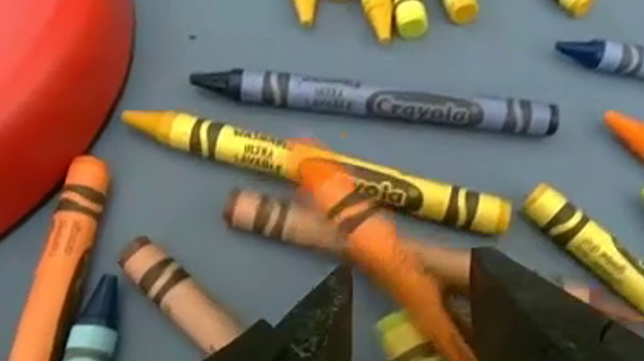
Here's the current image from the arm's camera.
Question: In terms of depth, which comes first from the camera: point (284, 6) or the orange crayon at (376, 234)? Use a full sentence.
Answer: Of the orange crayon at (376, 234) and point (284, 6), the one nearer the lens is the orange crayon at (376, 234).

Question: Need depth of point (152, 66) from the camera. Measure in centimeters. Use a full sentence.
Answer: The estimated depth of point (152, 66) from the camera is 14.7 centimeters.

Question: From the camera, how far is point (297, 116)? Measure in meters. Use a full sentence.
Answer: The camera sees point (297, 116) at a depth of 0.141 meters.

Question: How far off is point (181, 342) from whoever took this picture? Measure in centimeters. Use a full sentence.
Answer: Point (181, 342) lies at roughly 11.3 centimeters from the camera.

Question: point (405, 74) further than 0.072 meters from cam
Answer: Yes.

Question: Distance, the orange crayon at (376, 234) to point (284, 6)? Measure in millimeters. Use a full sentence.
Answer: The direct distance between the orange crayon at (376, 234) and point (284, 6) works out to 81 millimeters.

